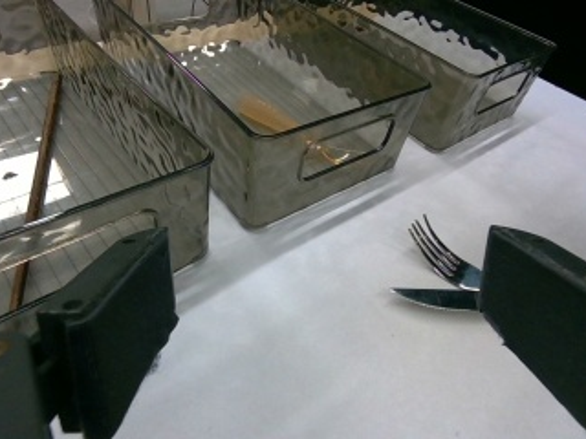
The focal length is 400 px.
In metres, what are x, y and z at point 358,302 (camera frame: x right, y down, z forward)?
(0.039, 0.050, 0.236)

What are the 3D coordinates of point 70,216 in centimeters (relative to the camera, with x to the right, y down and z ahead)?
(-8.7, -0.1, 15.4)

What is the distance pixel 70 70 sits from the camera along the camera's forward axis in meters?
0.320

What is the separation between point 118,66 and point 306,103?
188mm

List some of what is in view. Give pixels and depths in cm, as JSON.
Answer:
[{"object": "fork tines", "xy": [442, 256], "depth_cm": 26.7}]

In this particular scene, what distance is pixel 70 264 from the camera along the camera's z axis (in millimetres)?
223

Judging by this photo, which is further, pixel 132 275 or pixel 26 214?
pixel 26 214

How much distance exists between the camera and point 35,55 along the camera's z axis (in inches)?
13.36

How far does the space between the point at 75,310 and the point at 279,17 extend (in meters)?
0.386

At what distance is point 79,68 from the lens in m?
0.298

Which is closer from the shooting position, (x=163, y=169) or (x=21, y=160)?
(x=163, y=169)

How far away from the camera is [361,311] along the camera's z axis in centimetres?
23.2

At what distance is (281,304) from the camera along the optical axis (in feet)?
0.747

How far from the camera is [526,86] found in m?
0.396

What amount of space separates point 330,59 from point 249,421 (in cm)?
29.3

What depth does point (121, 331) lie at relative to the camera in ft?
0.234

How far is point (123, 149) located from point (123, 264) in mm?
243

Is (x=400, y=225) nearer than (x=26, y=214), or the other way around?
(x=26, y=214)
